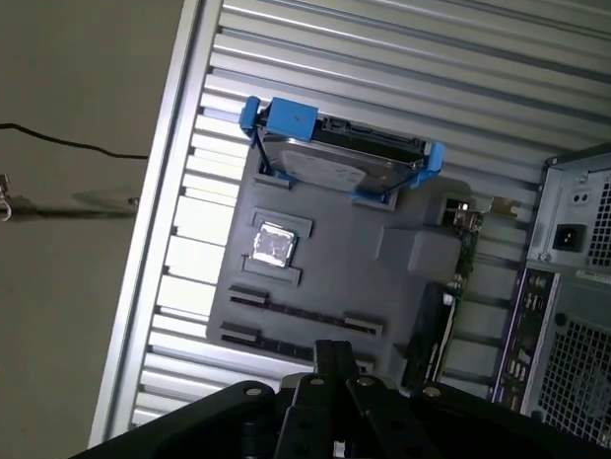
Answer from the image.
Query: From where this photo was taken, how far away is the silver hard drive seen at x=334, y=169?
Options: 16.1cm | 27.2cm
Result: 27.2cm
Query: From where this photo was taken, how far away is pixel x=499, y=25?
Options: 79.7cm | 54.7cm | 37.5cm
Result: 37.5cm
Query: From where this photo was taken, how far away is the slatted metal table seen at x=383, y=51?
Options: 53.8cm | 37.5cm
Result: 37.5cm
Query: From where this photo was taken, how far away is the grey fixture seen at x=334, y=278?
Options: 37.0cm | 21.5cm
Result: 37.0cm
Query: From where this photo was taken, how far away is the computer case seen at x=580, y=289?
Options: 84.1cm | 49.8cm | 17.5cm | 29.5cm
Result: 29.5cm
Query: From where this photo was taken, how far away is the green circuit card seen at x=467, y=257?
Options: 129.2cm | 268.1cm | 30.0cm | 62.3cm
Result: 30.0cm
